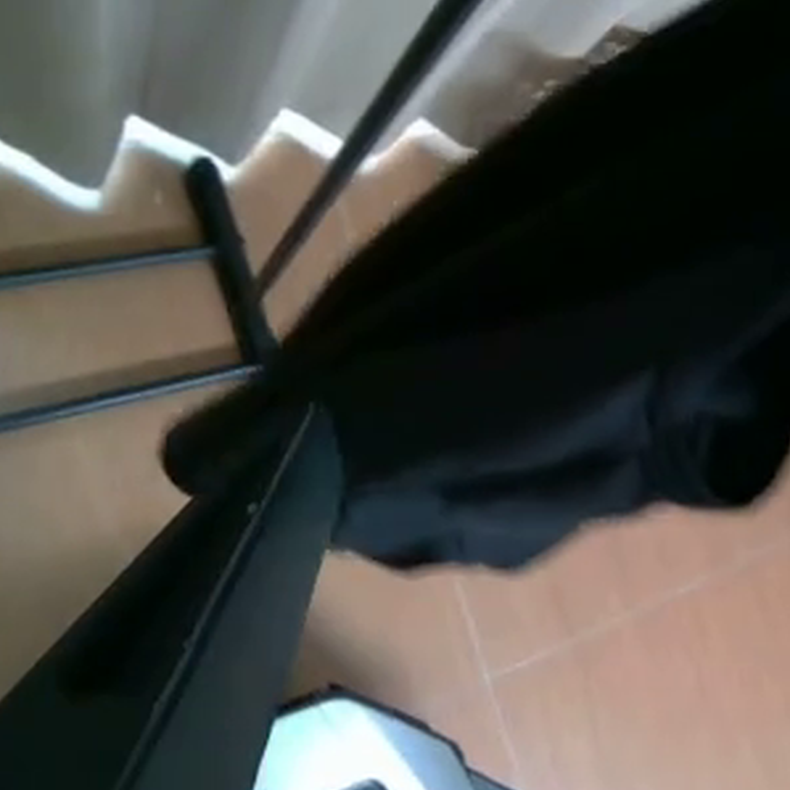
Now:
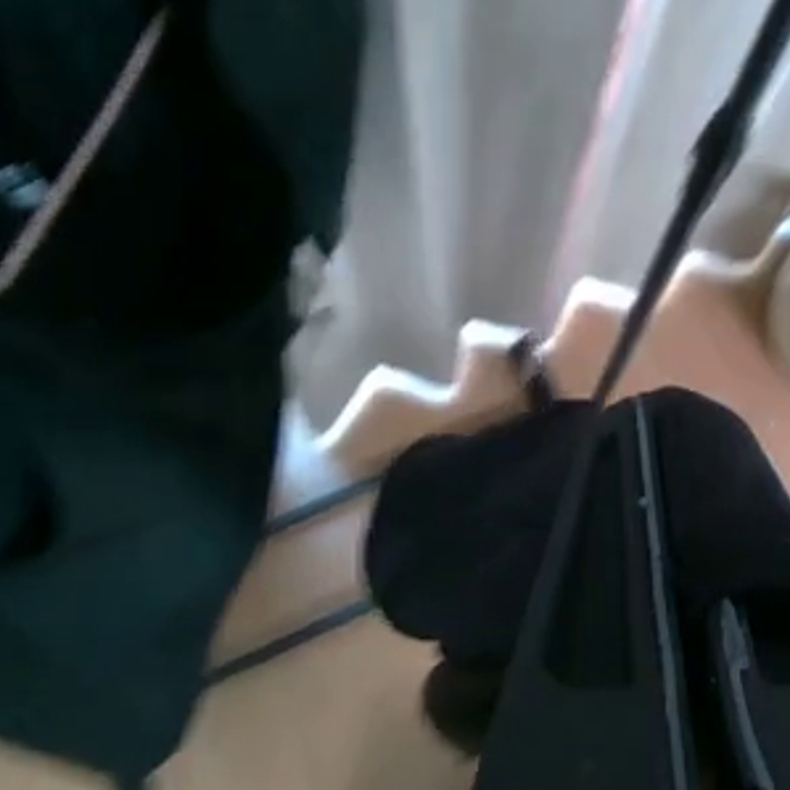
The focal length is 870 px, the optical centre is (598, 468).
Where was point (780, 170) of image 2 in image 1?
[538, 48]
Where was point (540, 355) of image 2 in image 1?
[224, 184]
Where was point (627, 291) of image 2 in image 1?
[334, 137]
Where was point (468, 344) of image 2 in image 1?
[130, 146]
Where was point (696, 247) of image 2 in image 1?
[427, 111]
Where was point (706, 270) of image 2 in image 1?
[435, 142]
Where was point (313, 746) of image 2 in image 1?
out of view
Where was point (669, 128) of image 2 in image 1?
out of view
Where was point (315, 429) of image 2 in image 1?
out of view
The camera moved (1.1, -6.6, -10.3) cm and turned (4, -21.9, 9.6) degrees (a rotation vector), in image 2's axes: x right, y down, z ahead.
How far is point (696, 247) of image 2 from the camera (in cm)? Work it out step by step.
In image 1: (427, 111)
Lens distortion: small
Without the rotation = (427, 111) rotated by (-4, 21.9, -9.6) degrees = (712, 189)
Disparity in y = 189 - 247 = -58 px
Pixels from centre = 189 - 468 = -279 px
Depth = (focal length · move down - pixels from centre · move ahead) / disparity = (870 · (-6.6) - (-279) · (-10.3)) / (-58) = (-5742 - 2873.7) / (-58) = -8615.7 / (-58) = 148.5 cm
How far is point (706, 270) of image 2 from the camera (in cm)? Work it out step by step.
In image 1: (435, 142)
Lens distortion: small
Without the rotation = (435, 142) rotated by (-4, 21.9, -9.6) degrees = (724, 215)
Disparity in y = 215 - 270 = -55 px
Pixels from centre = 215 - 468 = -253 px
Depth = (focal length · move down - pixels from centre · move ahead) / disparity = (870 · (-6.6) - (-253) · (-10.3)) / (-55) = (-5742 - 2605.9) / (-55) = -8347.9 / (-55) = 151.8 cm
